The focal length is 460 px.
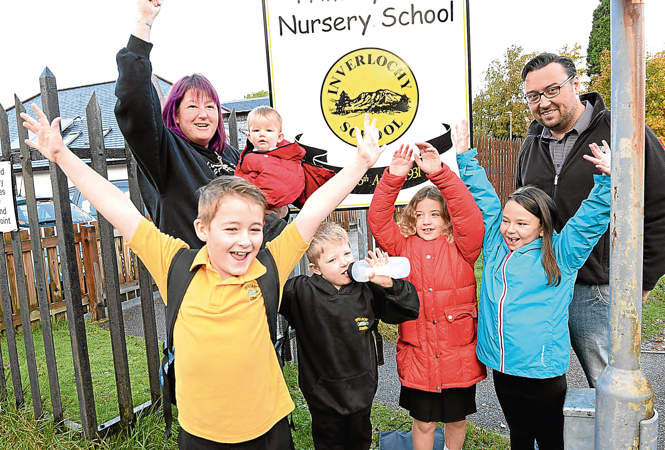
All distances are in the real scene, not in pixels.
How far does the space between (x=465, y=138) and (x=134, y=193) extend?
2114mm

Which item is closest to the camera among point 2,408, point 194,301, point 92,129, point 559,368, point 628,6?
point 628,6

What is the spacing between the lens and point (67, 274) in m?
2.76

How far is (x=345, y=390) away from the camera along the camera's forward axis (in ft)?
7.48

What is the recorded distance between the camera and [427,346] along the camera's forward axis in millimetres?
2414

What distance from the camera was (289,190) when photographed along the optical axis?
2.53 metres

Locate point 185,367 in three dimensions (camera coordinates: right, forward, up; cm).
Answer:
(-58, 180, -56)

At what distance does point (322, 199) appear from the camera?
6.18 feet

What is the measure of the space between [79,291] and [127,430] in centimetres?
98

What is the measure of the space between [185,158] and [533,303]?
1.85 meters

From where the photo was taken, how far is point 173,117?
2.31 m

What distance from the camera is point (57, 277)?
652 centimetres

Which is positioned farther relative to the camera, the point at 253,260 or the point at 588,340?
the point at 588,340

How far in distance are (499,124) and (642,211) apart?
24.8 m

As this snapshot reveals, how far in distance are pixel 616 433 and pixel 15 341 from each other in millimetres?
3891

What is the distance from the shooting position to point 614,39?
1.39m

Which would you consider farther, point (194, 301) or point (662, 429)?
point (662, 429)

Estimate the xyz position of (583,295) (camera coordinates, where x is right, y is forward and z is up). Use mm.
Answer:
(1388, 2529, -391)

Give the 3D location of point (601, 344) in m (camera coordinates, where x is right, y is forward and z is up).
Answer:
(1.47, 2.50, -0.65)

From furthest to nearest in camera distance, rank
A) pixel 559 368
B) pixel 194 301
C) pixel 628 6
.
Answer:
pixel 559 368
pixel 194 301
pixel 628 6

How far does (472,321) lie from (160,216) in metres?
1.70

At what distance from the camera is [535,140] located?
2805 millimetres

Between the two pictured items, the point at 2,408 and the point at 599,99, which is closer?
the point at 599,99
